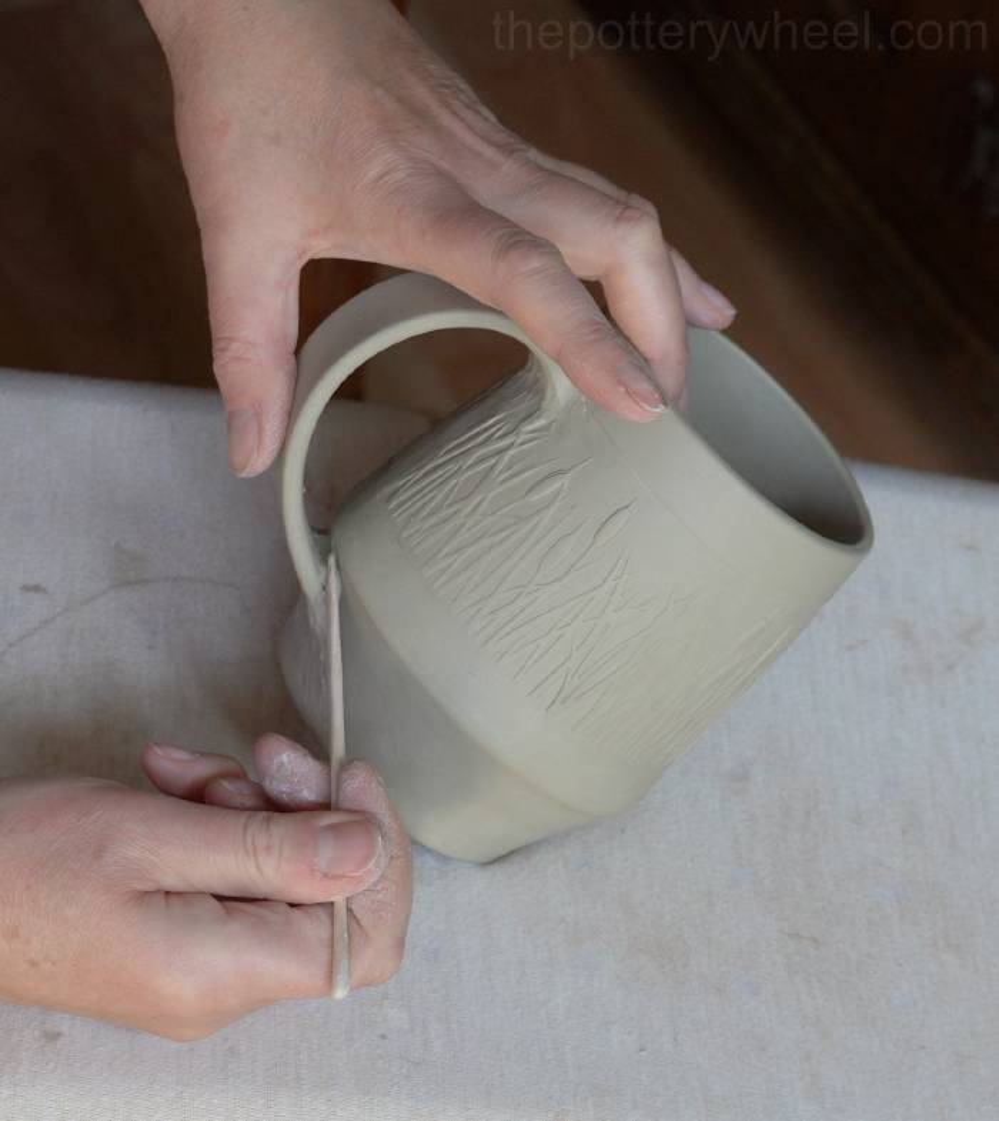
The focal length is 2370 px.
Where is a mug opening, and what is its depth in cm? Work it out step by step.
Position in the image: (771, 443)
Opposite edges: (691, 334), (865, 546)
Apparent size = √((865 - 691)² + (546 - 334)²) = 274 px
Actual size ≈ 7.0 cm
Distance = focal length · actual size / apparent size = 2370 · 7.0 / 274 = 60.5 cm
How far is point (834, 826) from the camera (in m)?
0.663
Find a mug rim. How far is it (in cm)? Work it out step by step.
Position in the image: (817, 447)
Opposite edges: (694, 327), (865, 553)
Apparent size = √((865 - 694)² + (553 - 327)²) = 283 px
Actual size ≈ 7.1 cm
Distance = focal length · actual size / apparent size = 2370 · 7.1 / 283 = 59.5 cm
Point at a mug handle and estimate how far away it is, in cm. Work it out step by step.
Position in the image: (353, 350)
Opposite edges: (281, 507), (450, 287)
Apparent size = √((450 - 281)² + (507 - 287)²) = 277 px
Actual size ≈ 6.7 cm
Distance = focal length · actual size / apparent size = 2370 · 6.7 / 277 = 57.3 cm
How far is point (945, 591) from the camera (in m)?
0.722
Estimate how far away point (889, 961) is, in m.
0.632
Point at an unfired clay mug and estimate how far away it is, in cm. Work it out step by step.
Position in the image: (555, 579)
Opposite edges: (290, 681), (842, 467)
Apparent size = √((842 - 290)² + (681 - 467)²) = 592 px
Actual size ≈ 14.4 cm
Distance = focal length · actual size / apparent size = 2370 · 14.4 / 592 = 57.6 cm
